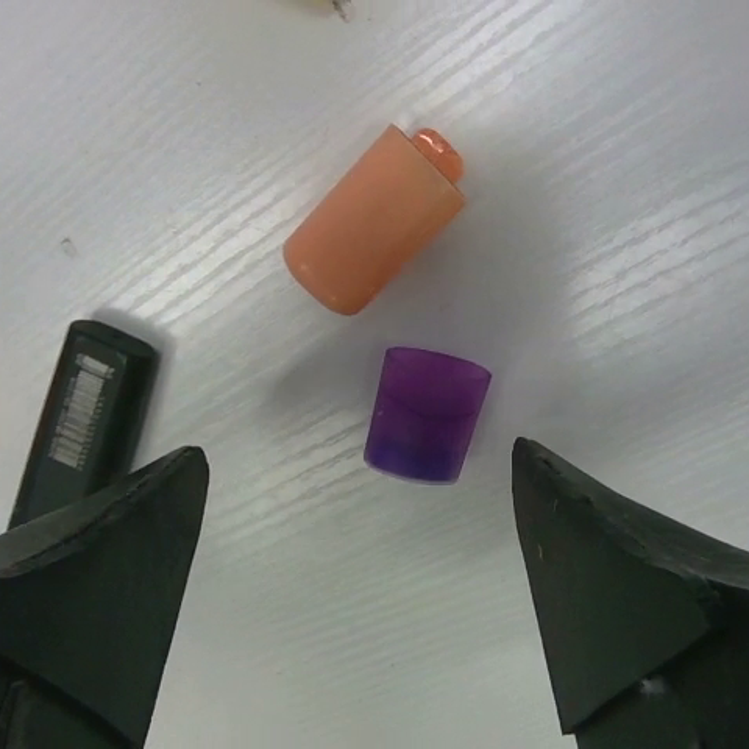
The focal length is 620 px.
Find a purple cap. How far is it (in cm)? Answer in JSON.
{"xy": [429, 398], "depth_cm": 15.2}
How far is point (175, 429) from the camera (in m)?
0.177
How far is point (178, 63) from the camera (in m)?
0.144
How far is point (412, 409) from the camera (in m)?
0.153
